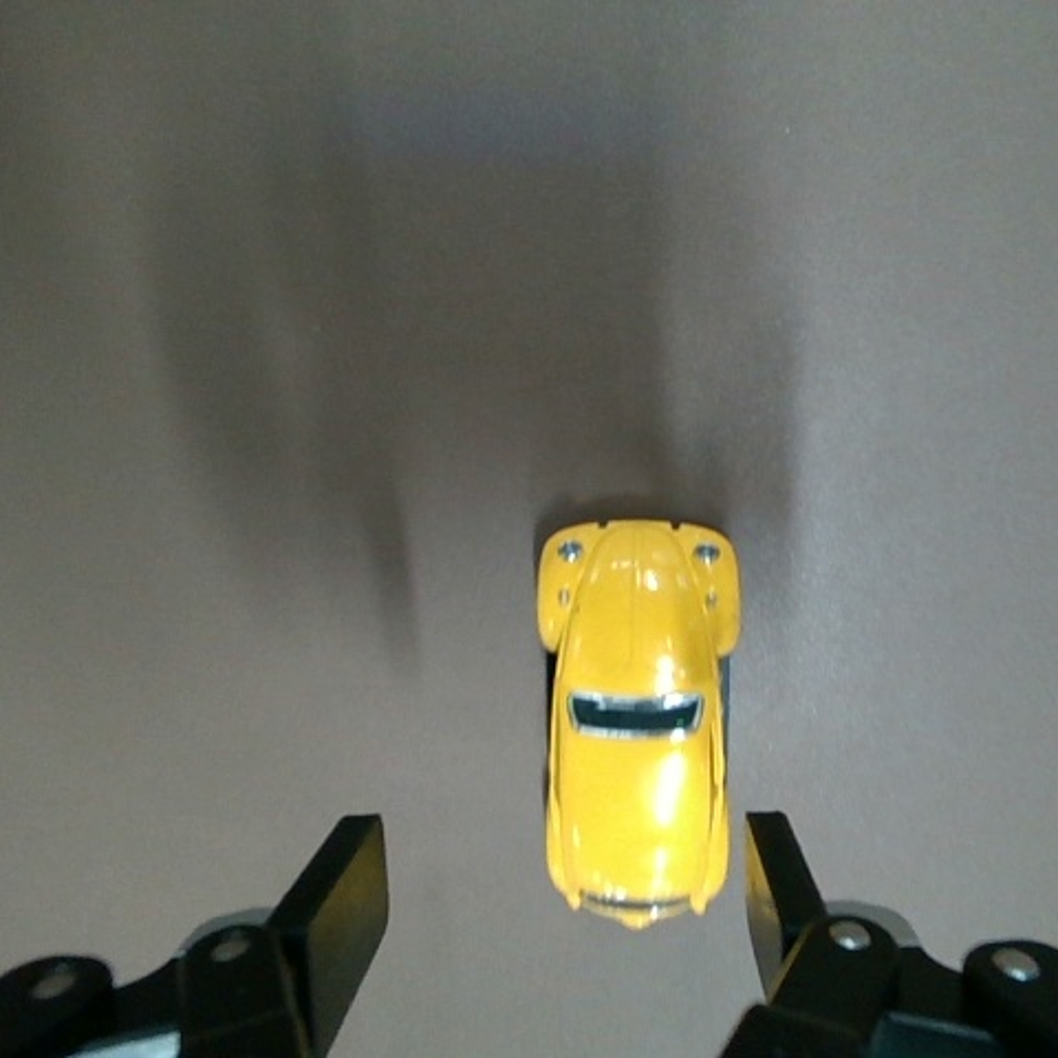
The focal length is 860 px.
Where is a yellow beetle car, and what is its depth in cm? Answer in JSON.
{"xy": [640, 596], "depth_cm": 18.0}
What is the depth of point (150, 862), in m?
0.236
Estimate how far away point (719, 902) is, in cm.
23.3
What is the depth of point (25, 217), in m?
0.192
